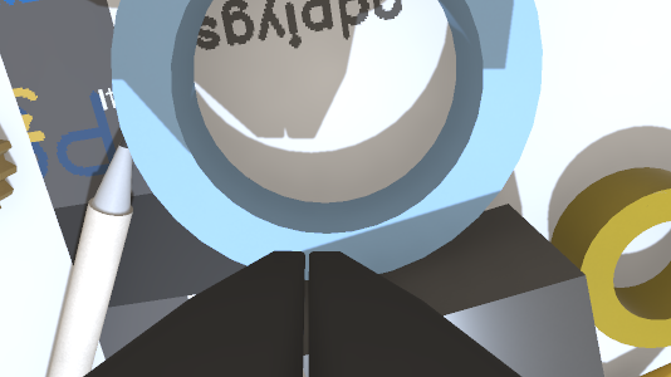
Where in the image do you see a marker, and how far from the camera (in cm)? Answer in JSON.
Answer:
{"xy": [93, 275], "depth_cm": 14.7}

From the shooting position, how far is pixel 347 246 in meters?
0.134

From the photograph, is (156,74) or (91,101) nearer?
(156,74)

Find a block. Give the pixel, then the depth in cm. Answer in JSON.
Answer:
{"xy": [510, 302], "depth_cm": 11.6}

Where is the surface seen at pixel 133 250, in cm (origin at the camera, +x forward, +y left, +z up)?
(15.8, 6.5, -2.0)

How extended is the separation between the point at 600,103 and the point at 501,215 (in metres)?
0.043

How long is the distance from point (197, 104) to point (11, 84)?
0.054m

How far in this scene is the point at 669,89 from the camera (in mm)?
149

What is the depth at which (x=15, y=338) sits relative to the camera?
0.167 metres

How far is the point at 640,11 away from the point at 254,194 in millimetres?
120

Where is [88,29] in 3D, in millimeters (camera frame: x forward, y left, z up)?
(137, 69, 45)

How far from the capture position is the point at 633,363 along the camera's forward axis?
7.07 inches

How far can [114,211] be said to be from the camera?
0.467 feet

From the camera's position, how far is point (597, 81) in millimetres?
147

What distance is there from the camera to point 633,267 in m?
0.167

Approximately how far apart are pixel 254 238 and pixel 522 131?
74 millimetres

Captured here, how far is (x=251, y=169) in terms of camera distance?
0.151 meters
